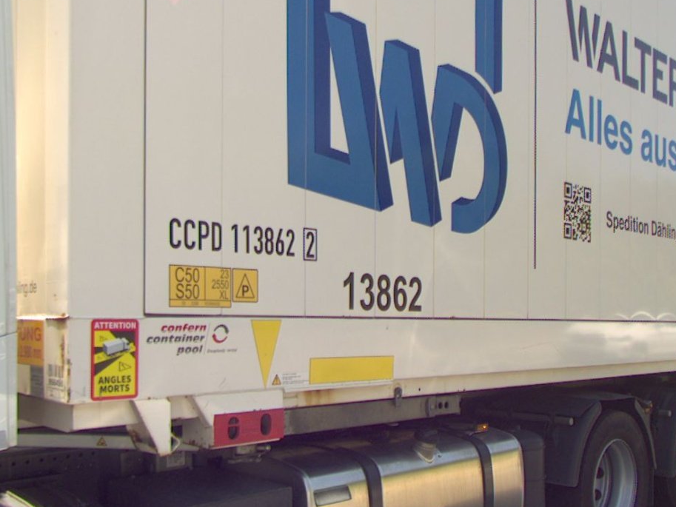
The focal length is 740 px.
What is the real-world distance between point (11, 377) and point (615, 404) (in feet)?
14.8

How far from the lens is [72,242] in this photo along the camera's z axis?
2.28 m

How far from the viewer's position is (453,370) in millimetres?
3579

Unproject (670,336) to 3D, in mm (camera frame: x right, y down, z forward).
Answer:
(2302, 563, 5270)

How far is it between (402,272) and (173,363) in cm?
117

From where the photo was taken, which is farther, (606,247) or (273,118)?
(606,247)

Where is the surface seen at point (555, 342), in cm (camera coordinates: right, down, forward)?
(122, 49, 420)

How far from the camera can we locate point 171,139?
2.54m

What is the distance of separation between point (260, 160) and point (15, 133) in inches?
36.0

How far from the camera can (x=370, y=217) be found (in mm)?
3216

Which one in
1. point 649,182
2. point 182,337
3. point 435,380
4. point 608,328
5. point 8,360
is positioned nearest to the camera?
point 8,360

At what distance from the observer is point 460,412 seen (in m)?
4.98

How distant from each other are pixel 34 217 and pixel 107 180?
29 cm

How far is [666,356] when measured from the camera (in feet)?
17.2

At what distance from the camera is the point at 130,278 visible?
2.43 meters

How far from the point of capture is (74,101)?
232cm

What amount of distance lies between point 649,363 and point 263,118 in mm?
3557

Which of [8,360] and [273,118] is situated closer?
[8,360]

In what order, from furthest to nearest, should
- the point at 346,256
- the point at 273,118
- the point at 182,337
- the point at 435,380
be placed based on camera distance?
the point at 435,380
the point at 346,256
the point at 273,118
the point at 182,337

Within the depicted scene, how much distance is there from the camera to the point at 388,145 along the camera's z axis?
3307 millimetres

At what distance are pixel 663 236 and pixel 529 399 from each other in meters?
1.44

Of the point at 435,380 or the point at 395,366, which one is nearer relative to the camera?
the point at 395,366

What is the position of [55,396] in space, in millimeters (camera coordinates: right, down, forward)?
(-1177, 568, 2945)
